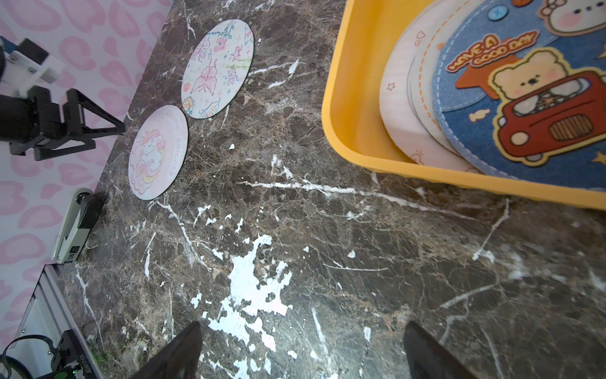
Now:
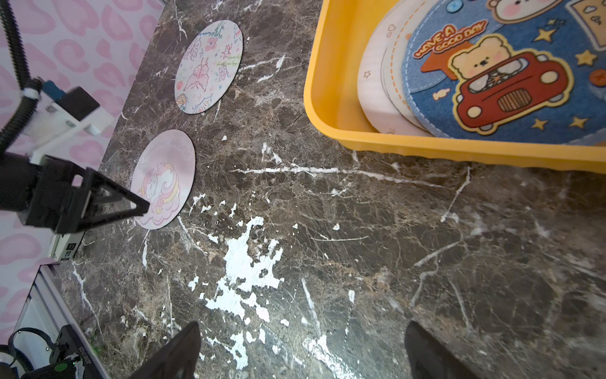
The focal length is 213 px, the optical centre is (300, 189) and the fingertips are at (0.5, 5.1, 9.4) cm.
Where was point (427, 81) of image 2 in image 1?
[462, 99]
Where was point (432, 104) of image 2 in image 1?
[468, 126]
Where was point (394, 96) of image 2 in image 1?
[422, 113]
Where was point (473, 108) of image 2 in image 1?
[519, 134]
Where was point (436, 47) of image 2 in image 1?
[475, 60]
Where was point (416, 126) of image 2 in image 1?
[448, 150]
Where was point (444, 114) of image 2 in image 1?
[483, 139]
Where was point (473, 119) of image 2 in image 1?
[518, 147]
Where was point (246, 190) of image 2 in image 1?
[254, 205]
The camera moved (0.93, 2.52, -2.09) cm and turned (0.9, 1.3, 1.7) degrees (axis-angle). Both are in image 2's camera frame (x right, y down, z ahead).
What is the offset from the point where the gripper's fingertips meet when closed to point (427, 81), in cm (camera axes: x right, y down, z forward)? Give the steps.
Same point in image 1: (462, 99)
Lens distortion: small
Without the rotation = (462, 99) rotated by (-0.9, -1.3, -1.7) degrees = (451, 100)
Parallax in x = 451 − 427 = 24 px
Pixels from centre = 451 − 300 = 151 px
Depth = (focal length × move right − pixels from centre × move ahead) / parallax = (213 × 0.93 − 151 × (-2.09)) / 24 = (198.09 − (-315.59)) / 24 = 513.68 / 24 = 21.4 cm
Right of the camera ≈ 12.9 cm
Down from the camera ≈ -10.2 cm
Offset = (right, down, depth) − fingertips = (12.9, -10.2, 21.4) − (0.5, 5.1, 9.4) = (12.4, -15.3, 12.0) cm
Would the fingertips close on that exact spot? no
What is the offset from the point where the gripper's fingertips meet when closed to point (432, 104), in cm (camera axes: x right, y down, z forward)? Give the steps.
Same point in image 1: (468, 126)
Lens distortion: small
Without the rotation = (468, 126) rotated by (-0.9, -1.3, -1.7) degrees = (458, 126)
Parallax in x = 458 − 432 = 26 px
Pixels from centre = 458 − 300 = 158 px
Depth = (focal length × move right − pixels from centre × move ahead) / parallax = (213 × 0.93 − 158 × (-2.09)) / 26 = (198.09 − (-330.22)) / 26 = 528.31 / 26 = 20.3 cm
Right of the camera ≈ 12.6 cm
Down from the camera ≈ -7.6 cm
Offset = (right, down, depth) − fingertips = (12.6, -7.6, 20.3) − (0.5, 5.1, 9.4) = (12.1, -12.7, 10.9) cm
Would the fingertips close on that exact spot? no
